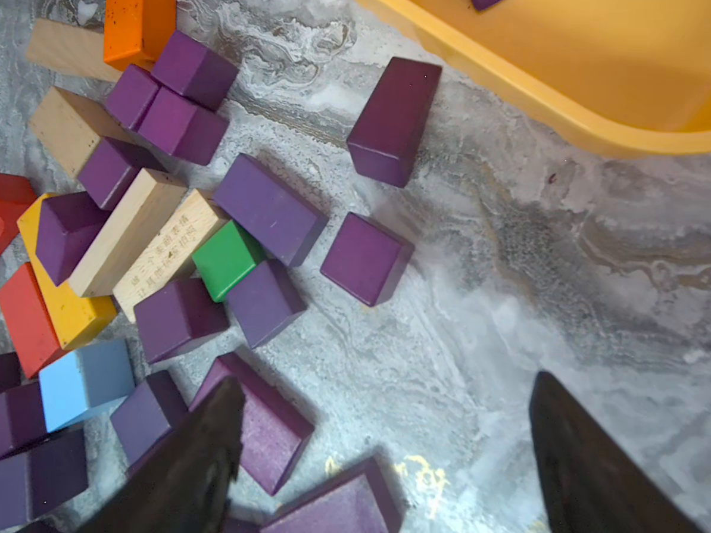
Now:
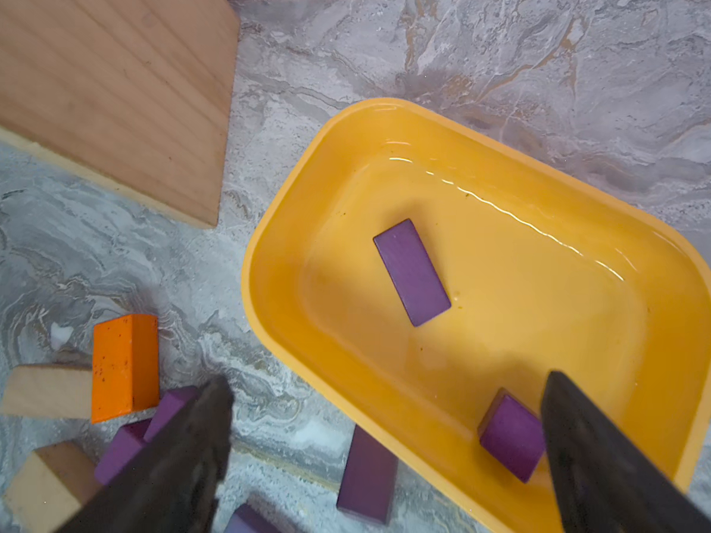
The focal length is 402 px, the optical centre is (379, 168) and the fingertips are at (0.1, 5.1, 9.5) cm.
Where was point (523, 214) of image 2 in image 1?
out of view
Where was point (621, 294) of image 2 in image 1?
out of view
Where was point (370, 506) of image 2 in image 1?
[389, 137]
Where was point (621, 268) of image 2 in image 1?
out of view
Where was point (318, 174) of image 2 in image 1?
out of view
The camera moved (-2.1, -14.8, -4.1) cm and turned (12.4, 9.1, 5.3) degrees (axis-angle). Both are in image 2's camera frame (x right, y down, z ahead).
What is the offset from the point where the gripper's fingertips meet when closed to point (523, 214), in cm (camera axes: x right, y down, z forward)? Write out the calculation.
Same point in image 1: out of view, so can't triangulate
Estimated depth ≈ 28.2 cm
Right of the camera ≈ 10.1 cm
Down from the camera ≈ 3.0 cm
Offset = (right, down, depth) − fingertips = (10.1, 3.0, 28.2) − (0.1, 5.1, 9.5) = (10.0, -2.1, 18.7) cm
Would closing now pinch that exact spot? no
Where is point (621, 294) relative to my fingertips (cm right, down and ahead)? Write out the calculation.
Same point in image 1: out of view, so can't triangulate
Estimated depth ≈ 25.9 cm
Right of the camera ≈ 15.6 cm
Down from the camera ≈ 7.6 cm
Offset = (right, down, depth) − fingertips = (15.6, 7.6, 25.9) − (0.1, 5.1, 9.5) = (15.5, 2.5, 16.4) cm
Would closing now pinch that exact spot? no
